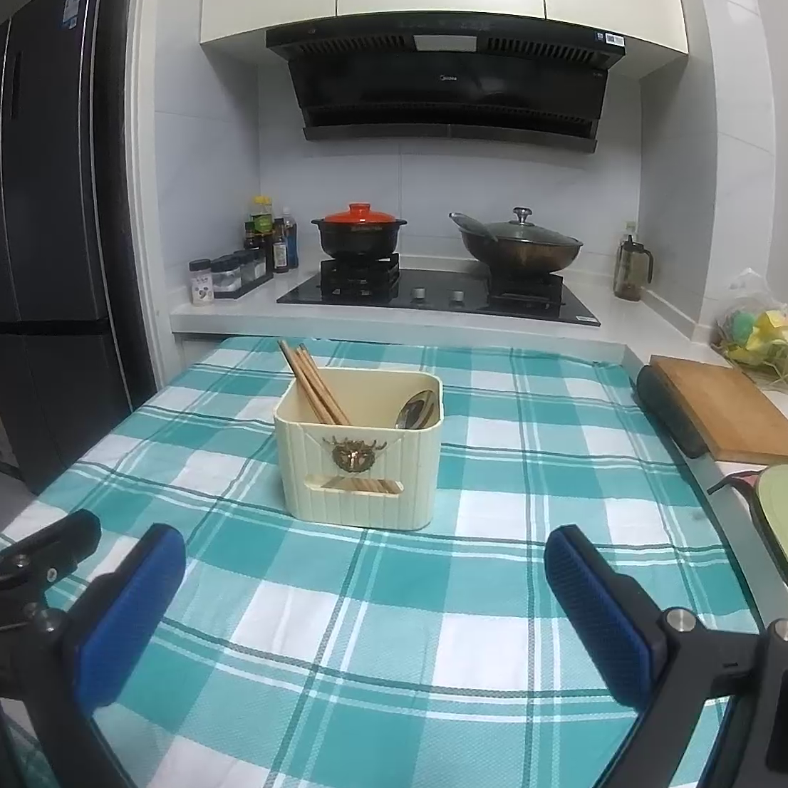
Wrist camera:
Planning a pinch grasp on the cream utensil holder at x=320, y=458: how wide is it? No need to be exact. roughly 15 centimeters
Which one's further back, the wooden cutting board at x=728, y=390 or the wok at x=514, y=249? the wok
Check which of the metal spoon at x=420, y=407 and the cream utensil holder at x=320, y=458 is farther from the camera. the metal spoon
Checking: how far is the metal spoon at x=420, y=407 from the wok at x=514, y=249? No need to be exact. roughly 62 centimeters
